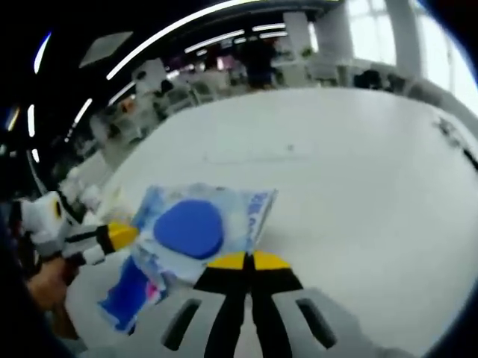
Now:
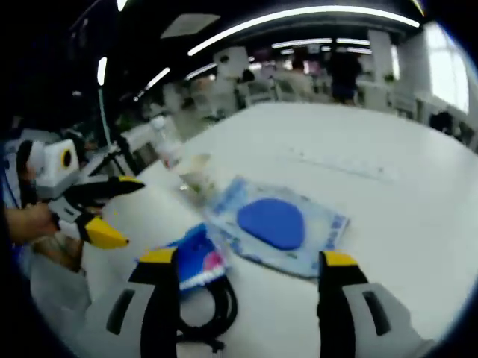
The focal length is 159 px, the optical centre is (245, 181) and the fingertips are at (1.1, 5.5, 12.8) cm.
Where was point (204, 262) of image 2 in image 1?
[145, 294]
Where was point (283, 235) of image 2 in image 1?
[199, 240]
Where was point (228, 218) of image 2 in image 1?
[146, 234]
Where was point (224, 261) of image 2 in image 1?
[159, 286]
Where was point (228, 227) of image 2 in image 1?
[146, 244]
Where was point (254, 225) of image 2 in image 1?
[170, 237]
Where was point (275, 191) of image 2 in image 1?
[190, 190]
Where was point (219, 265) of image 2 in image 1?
[156, 292]
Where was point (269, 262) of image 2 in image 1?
[185, 276]
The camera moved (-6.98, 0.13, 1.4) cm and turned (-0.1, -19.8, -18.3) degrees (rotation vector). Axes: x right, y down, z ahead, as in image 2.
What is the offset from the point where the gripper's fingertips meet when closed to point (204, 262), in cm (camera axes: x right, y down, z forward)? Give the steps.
Match in image 1: (145, 294)
Lens distortion: too large to triangulate
Estimated depth ≈ 17.7 cm
Right of the camera ≈ -5.2 cm
Down from the camera ≈ 10.2 cm
Offset = (right, down, depth) - fingertips = (-5.2, 10.2, 17.7) - (1.1, 5.5, 12.8) = (-6.3, 4.7, 4.9) cm
Would closing now pinch that exact spot? no
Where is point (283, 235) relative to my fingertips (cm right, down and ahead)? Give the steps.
Match in image 1: (199, 240)
Lens distortion: too large to triangulate
Estimated depth ≈ 20.0 cm
Right of the camera ≈ 5.1 cm
Down from the camera ≈ 7.1 cm
Offset = (right, down, depth) - fingertips = (5.1, 7.1, 20.0) - (1.1, 5.5, 12.8) = (4.0, 1.6, 7.2) cm
Would closing now pinch that exact spot? no
